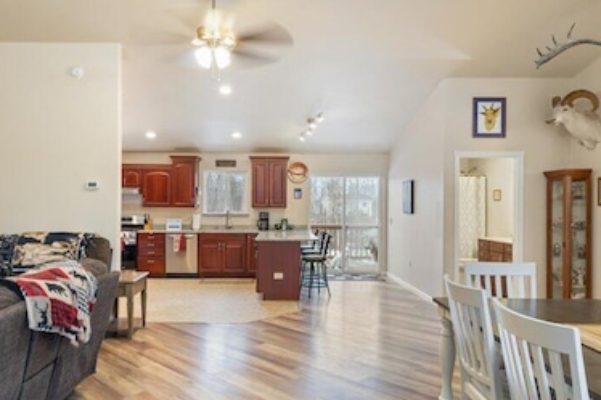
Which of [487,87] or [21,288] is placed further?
[487,87]

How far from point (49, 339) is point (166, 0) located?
3.01 m

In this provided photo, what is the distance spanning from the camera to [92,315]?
2.55 m

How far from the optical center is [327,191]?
8438mm

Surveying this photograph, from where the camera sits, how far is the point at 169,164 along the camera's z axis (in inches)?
312

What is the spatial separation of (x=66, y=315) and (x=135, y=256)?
6065 millimetres

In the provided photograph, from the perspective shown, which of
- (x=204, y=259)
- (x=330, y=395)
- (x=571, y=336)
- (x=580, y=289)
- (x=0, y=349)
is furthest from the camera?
(x=204, y=259)

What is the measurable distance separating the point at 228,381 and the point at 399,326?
2.19 m

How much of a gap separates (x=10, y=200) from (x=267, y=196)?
446 cm

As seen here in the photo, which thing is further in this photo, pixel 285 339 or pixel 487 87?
pixel 487 87

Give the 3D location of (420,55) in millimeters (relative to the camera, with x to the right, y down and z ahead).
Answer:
(1313, -1609, 4941)

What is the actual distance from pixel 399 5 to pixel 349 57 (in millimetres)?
1013

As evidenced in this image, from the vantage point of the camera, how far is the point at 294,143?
791 cm

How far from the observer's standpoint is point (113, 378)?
122 inches

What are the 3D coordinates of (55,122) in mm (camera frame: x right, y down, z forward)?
(-2607, -814, 4384)

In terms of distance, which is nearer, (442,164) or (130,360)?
(130,360)

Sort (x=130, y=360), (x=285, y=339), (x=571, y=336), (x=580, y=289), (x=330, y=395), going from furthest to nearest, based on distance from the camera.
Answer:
(x=580, y=289), (x=285, y=339), (x=130, y=360), (x=330, y=395), (x=571, y=336)

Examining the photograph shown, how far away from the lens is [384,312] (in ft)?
17.3

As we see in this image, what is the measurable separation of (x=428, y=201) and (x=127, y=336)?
411cm

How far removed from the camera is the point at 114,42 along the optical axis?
14.5ft

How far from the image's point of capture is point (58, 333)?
2.01m

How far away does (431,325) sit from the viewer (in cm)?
472

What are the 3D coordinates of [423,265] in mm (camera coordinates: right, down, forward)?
(1682, 925, 6074)
